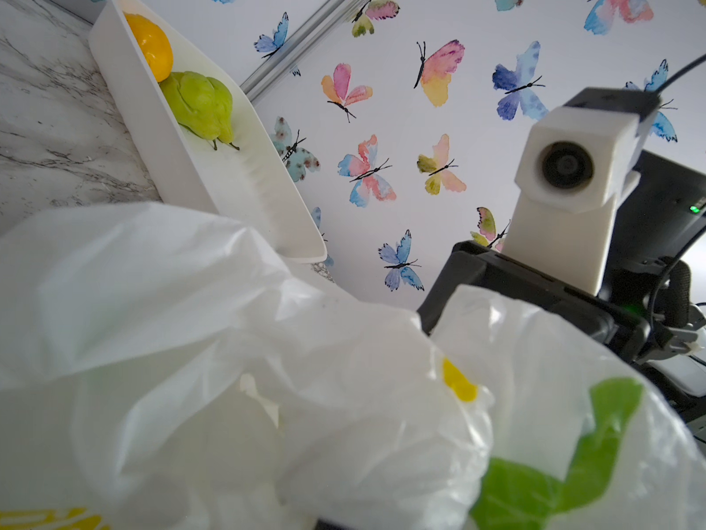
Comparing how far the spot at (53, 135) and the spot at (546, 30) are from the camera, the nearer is the spot at (53, 135).
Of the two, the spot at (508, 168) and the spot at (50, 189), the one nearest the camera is the spot at (50, 189).
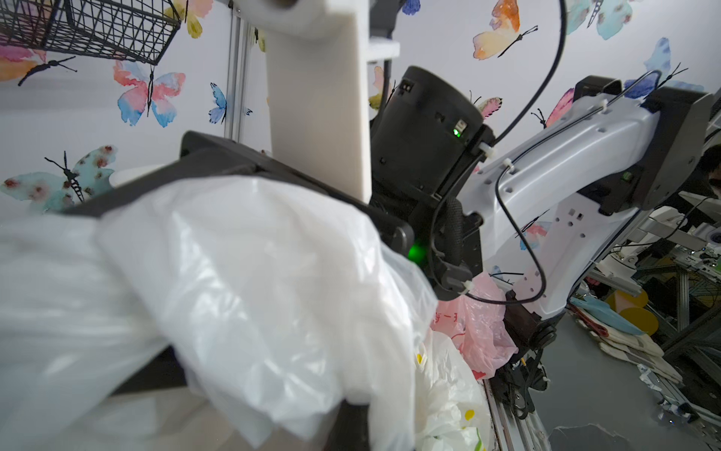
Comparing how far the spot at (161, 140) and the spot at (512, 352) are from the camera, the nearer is the spot at (512, 352).
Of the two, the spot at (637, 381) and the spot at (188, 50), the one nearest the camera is the spot at (188, 50).
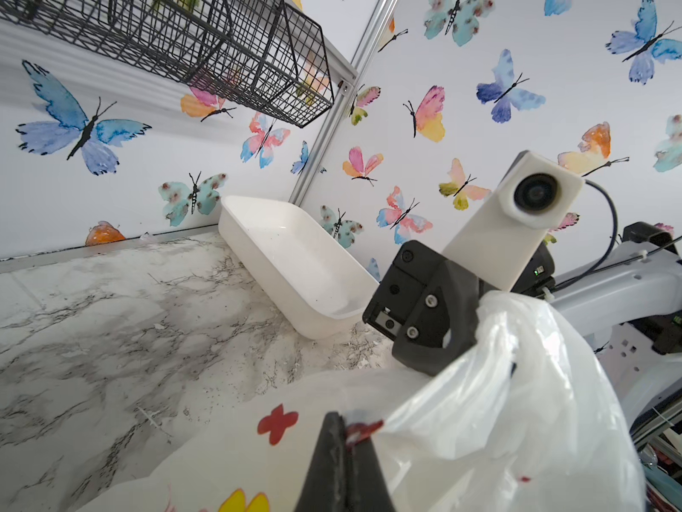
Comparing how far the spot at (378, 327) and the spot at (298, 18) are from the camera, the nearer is the spot at (378, 327).
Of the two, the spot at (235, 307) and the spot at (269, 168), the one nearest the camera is the spot at (235, 307).
